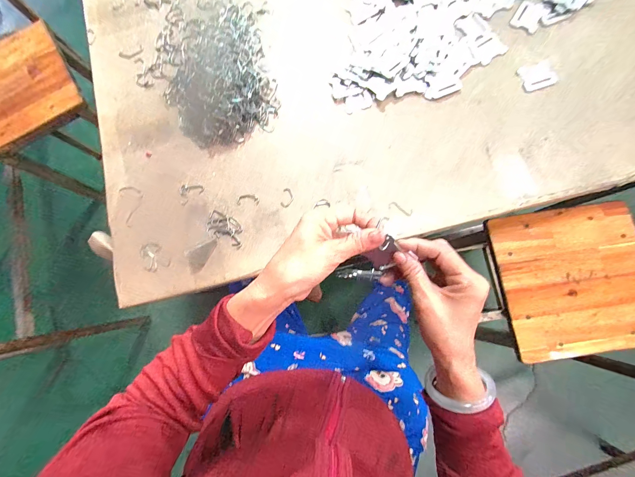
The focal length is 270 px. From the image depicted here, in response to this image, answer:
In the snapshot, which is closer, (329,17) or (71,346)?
(329,17)

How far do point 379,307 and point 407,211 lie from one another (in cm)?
34.0

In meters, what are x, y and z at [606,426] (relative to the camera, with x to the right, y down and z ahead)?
(1.064, 0.692, 1.007)

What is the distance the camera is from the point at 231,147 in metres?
0.457

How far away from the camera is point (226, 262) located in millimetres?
425

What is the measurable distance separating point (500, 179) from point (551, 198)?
79mm

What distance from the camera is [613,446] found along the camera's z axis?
3.178ft

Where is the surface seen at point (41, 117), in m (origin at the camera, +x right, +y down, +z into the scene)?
(-0.684, -0.299, 0.677)

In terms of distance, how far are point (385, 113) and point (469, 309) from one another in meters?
0.346

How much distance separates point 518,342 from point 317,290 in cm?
58.6

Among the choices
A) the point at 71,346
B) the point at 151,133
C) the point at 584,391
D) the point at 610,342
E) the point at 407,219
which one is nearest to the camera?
the point at 407,219

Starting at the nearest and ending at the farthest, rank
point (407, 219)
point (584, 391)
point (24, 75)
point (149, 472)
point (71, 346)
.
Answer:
point (149, 472) < point (407, 219) < point (24, 75) < point (584, 391) < point (71, 346)

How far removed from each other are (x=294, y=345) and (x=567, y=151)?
551 millimetres

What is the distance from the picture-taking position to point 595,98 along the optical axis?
0.447 m

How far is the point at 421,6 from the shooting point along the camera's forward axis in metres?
0.481

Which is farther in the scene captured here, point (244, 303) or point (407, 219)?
point (407, 219)

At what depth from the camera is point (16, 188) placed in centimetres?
98.8

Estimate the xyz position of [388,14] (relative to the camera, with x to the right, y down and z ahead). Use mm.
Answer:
(124, -393, 480)

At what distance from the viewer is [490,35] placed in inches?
18.55

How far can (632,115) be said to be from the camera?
43.8 cm

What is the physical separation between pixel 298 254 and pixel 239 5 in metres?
0.533

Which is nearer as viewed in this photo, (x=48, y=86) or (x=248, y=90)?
(x=248, y=90)

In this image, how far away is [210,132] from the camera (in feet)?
1.451
